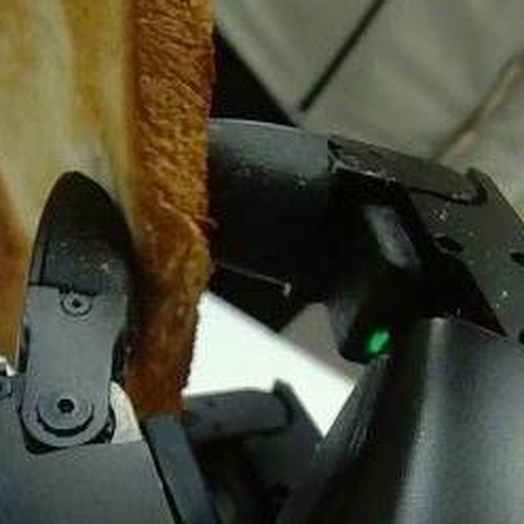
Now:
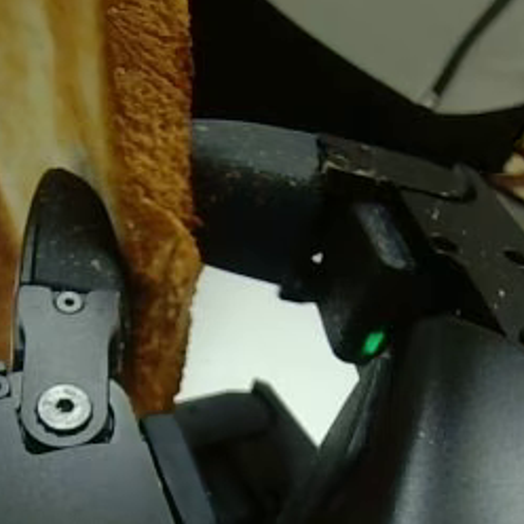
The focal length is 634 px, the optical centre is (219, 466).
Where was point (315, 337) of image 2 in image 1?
hidden
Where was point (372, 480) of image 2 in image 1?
on the gripper
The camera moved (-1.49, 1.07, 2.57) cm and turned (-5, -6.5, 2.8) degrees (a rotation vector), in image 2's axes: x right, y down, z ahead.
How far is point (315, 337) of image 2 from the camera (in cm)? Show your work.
In image 1: hidden, so can't triangulate
Estimated depth ≈ 38.8 cm
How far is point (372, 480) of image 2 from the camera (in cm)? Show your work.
In image 1: it moves with the camera, so can't triangulate
Estimated depth ≈ 6.4 cm
